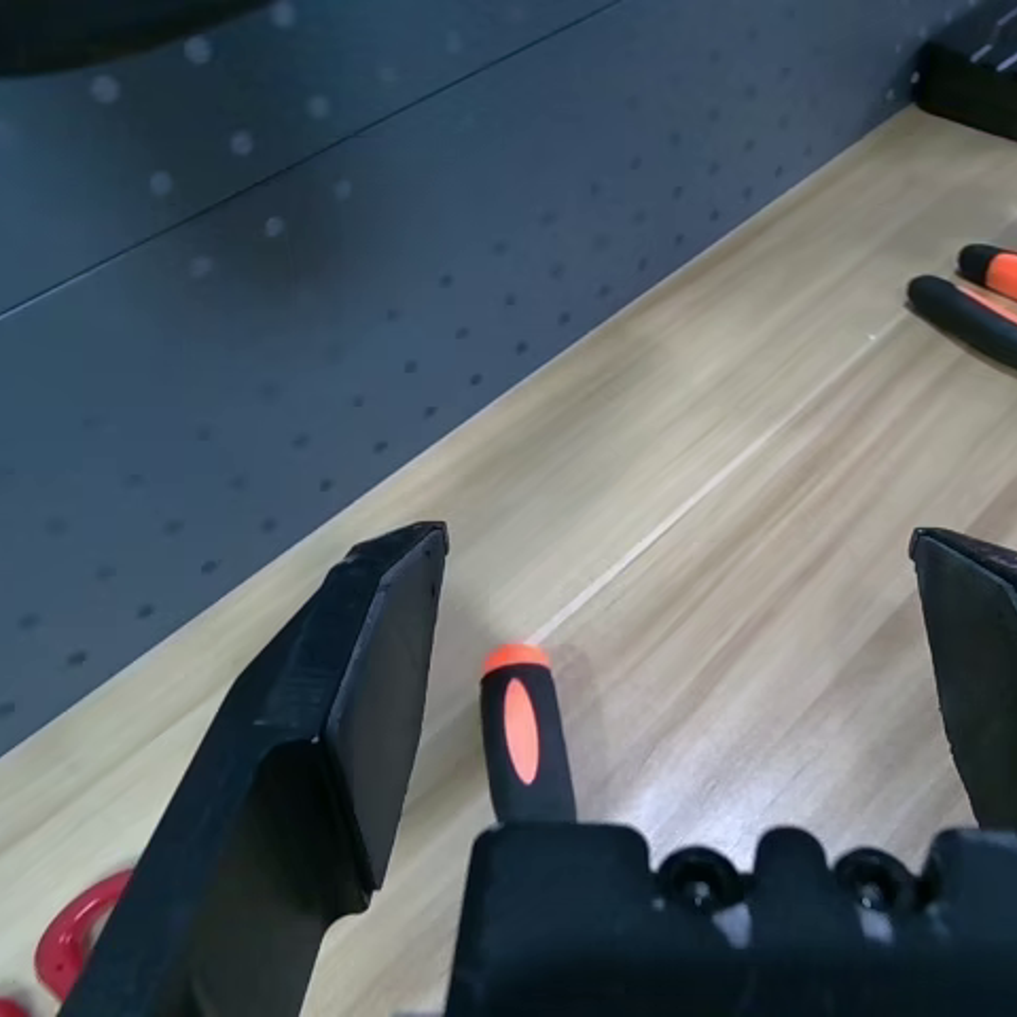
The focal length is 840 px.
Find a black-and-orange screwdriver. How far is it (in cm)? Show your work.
Location: (520, 704)
Endpoints: (484, 742), (561, 729)
Apparent size = √((561 − 484)² + (742 − 729)²) = 78 px
Actual size ≈ 2.2 cm
Distance = focal length × actual size / apparent size = 840 × 2.2 / 78 = 23.7 cm
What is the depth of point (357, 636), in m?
0.092
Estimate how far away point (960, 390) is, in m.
0.329
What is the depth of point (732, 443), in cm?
32.3
